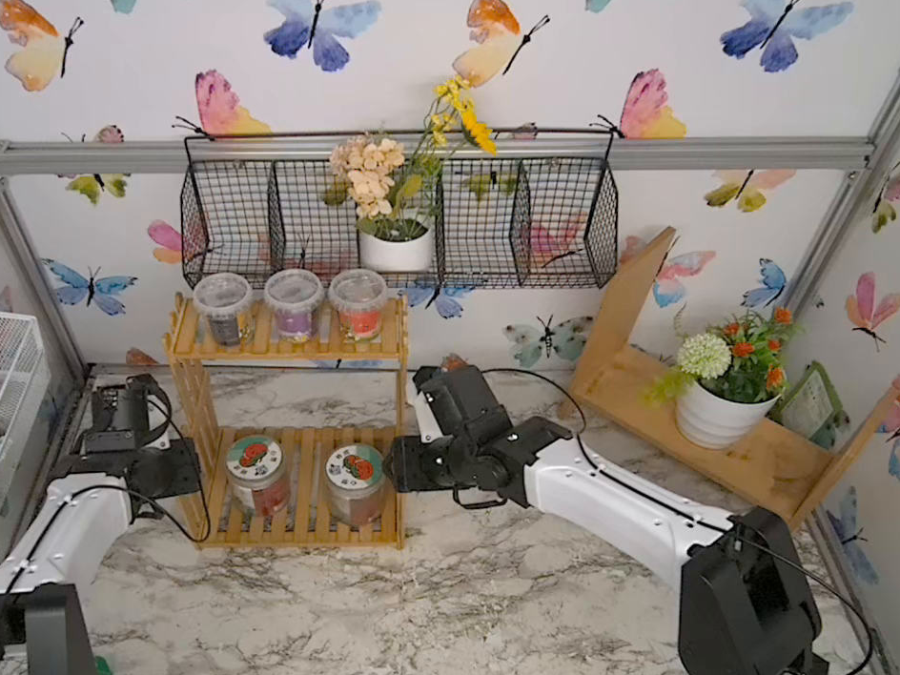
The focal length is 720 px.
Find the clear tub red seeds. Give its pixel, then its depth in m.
(354, 293), 0.847 m
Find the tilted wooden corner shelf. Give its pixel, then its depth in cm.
(782, 472), 100.5 cm
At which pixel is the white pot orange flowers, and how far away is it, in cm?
(725, 385), 98.3 cm
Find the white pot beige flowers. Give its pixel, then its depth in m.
(395, 193), 0.882 m
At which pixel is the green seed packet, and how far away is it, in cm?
(814, 409), 111.9 cm
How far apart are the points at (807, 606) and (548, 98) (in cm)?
69.1
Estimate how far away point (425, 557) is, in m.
1.004
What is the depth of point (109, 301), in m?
1.164
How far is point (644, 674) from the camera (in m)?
0.897
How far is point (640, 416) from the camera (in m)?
1.076
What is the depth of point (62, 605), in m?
0.469
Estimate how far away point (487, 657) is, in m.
0.913
